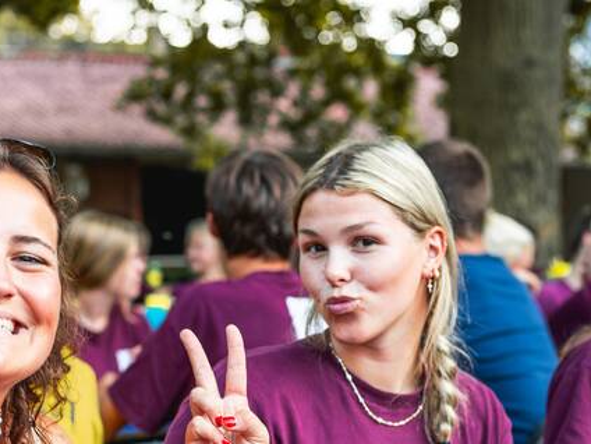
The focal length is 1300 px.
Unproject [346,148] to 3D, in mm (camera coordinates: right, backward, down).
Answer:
(119, -3085, -173)

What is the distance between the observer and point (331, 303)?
9.64ft

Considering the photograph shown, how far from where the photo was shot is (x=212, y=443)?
2371 mm

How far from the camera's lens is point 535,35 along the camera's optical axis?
9971 mm

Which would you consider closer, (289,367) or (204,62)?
(289,367)

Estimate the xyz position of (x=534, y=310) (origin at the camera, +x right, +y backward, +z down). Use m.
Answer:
(0.80, -4.46, 0.30)

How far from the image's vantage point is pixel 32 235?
2405 millimetres

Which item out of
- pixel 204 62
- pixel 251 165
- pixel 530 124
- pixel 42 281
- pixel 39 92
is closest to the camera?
pixel 42 281

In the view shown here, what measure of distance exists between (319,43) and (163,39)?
1.70 meters

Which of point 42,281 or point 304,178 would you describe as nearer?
point 42,281

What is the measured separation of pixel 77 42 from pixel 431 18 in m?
23.1

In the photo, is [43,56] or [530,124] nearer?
[530,124]

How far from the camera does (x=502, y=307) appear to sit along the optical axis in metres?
4.32

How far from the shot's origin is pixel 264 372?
279cm

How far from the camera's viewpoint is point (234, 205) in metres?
4.40

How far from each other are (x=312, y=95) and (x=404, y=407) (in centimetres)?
1139

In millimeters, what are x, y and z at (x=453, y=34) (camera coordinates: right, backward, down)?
(1467, -12262, -1747)

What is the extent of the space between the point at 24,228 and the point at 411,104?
41.7ft

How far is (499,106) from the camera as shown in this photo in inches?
386

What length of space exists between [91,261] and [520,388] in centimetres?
270

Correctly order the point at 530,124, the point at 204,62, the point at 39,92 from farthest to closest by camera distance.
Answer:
1. the point at 39,92
2. the point at 204,62
3. the point at 530,124

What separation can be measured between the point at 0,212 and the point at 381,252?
37.2 inches

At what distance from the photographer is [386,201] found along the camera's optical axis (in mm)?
2985
